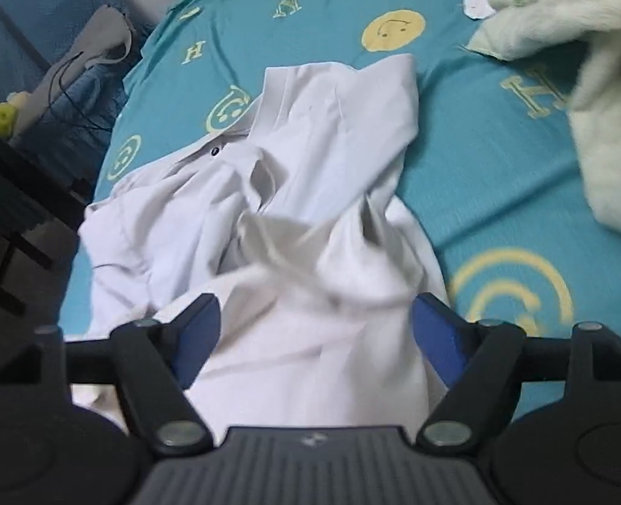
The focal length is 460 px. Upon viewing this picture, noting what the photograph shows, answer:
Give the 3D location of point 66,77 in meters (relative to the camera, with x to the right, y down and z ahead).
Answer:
(-0.632, -0.430, 0.990)

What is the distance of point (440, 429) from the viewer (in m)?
0.061

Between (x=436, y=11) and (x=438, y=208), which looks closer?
(x=438, y=208)

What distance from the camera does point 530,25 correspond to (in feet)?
0.784

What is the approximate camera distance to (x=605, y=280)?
0.674 feet

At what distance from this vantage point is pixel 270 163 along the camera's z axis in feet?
1.136

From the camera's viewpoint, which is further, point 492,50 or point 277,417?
point 492,50

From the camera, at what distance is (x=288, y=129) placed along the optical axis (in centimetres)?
35.9

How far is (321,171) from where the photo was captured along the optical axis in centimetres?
32.2

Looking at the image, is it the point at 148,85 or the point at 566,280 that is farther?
the point at 148,85

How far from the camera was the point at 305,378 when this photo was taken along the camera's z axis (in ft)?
0.819

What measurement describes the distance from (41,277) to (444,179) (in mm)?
1601

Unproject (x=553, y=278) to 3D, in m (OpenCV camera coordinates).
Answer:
(0.130, 0.017, 0.221)

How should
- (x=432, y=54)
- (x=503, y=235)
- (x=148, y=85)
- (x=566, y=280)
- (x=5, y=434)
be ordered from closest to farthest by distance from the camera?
(x=5, y=434) < (x=566, y=280) < (x=503, y=235) < (x=432, y=54) < (x=148, y=85)

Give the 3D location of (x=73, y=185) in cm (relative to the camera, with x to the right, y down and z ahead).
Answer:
(-68.7, -17.8, 118.9)

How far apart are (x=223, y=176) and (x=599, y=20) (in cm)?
29.2

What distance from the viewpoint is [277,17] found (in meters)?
0.547

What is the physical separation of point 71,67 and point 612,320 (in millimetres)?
1243

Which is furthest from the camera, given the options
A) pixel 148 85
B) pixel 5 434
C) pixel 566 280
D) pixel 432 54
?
pixel 148 85

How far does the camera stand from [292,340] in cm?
26.4

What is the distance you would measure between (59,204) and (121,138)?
41.3cm

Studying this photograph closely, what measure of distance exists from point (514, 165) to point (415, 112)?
0.266ft

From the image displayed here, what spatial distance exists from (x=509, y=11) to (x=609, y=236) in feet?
0.634
